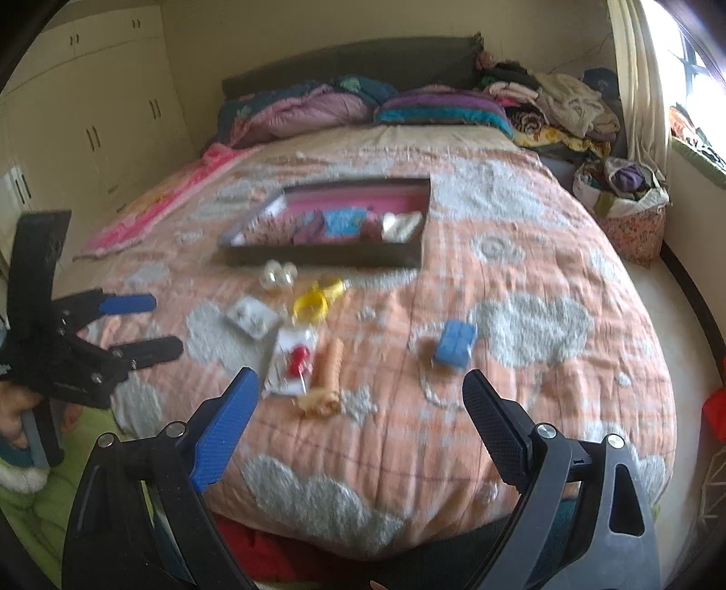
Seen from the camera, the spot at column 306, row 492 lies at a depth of 18.4cm.
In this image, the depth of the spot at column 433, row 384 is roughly 22.1cm.
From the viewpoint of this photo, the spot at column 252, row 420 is 22.1cm away.
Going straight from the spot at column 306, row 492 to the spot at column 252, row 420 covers 8.0cm.
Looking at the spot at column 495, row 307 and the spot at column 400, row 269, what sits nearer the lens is the spot at column 495, row 307.
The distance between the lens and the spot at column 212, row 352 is 28.2cm.
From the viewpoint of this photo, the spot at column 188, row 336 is 30.3cm away.
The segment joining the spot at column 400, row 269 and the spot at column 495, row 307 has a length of 11.8cm.
